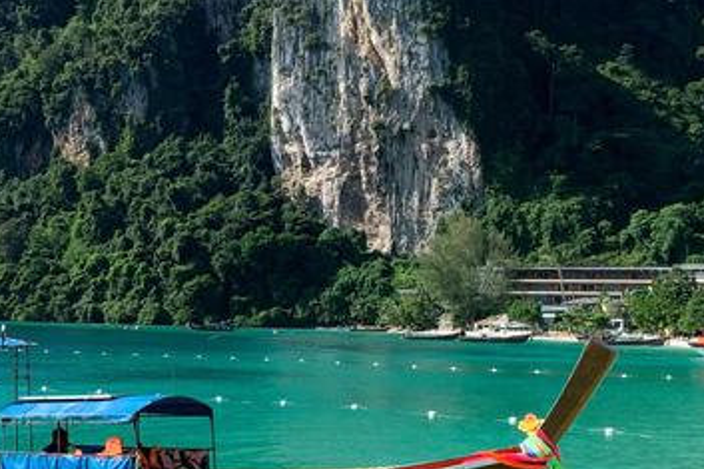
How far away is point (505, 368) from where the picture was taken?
6816 centimetres

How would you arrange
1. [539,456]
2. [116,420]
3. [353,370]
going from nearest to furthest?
[539,456]
[116,420]
[353,370]

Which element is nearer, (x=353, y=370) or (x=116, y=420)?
(x=116, y=420)

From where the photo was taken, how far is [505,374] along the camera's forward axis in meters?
63.1

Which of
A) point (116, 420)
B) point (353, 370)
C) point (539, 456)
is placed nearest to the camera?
point (539, 456)

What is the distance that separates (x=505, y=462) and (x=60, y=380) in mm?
39957

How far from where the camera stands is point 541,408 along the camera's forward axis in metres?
43.4

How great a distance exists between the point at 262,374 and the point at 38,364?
14354mm

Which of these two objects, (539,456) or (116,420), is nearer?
(539,456)

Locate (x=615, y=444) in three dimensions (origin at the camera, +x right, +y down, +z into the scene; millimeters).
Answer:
(7986, 6451, 34629)

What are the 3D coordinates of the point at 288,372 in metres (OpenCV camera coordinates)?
(-3.75, 7.95, 62.25)

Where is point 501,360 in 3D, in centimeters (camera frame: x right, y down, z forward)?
(1008, 864, 7616)

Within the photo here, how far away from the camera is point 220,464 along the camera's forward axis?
97.0 feet

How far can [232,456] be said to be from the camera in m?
31.0

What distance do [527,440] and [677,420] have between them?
2754 centimetres

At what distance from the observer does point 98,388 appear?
156 feet

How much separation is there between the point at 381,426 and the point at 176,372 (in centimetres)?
2488

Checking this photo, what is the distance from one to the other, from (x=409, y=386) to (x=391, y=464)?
82.9ft

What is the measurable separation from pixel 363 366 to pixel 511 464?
52.4m

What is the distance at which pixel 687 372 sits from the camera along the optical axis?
65.5 meters

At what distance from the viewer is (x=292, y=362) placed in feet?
231

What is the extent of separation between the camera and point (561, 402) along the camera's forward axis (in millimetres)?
15274
